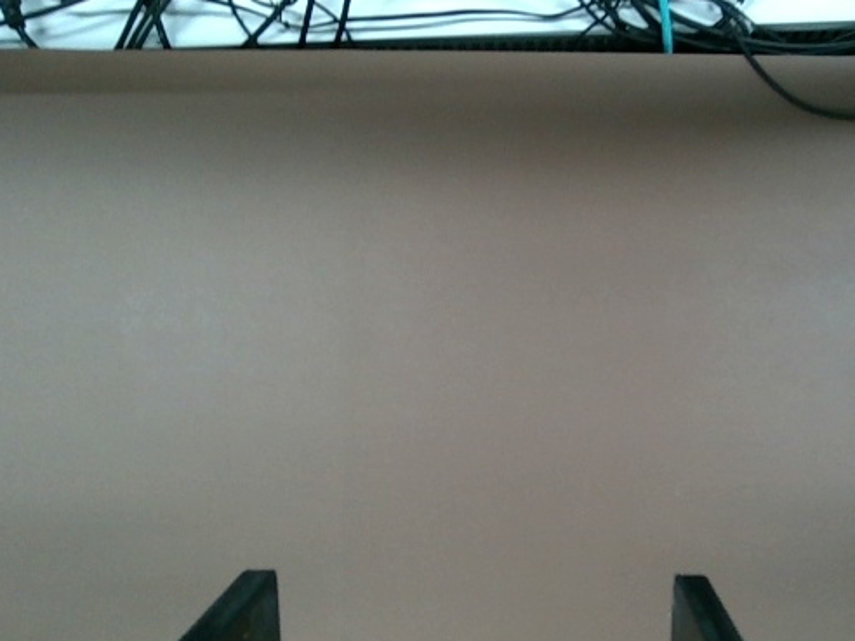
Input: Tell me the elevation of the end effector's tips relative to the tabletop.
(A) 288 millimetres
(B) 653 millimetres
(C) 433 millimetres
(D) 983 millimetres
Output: C
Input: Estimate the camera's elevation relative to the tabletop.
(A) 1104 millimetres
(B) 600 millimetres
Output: B
